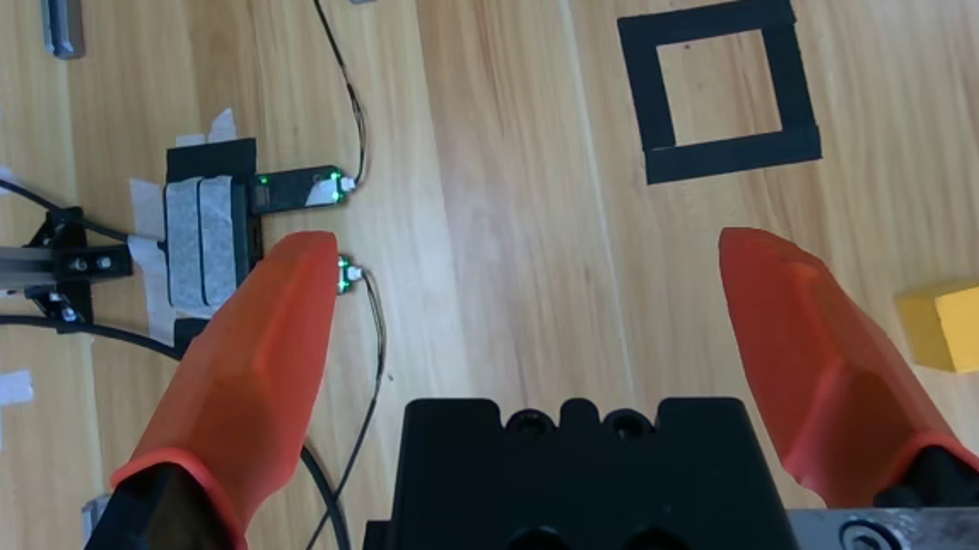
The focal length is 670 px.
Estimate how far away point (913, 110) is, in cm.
38.6
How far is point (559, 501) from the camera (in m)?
0.071
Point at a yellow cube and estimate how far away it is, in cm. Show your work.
Position in the image: (966, 325)
Edge pixels: (954, 282), (975, 369)
Apparent size = sqrt((975 - 954)**2 + (369 - 282)**2) = 89 px
Actual size ~ 4.4 cm
Distance = focal length * actual size / apparent size = 670 * 4.4 / 89 = 33.1 cm
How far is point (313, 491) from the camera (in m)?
0.384
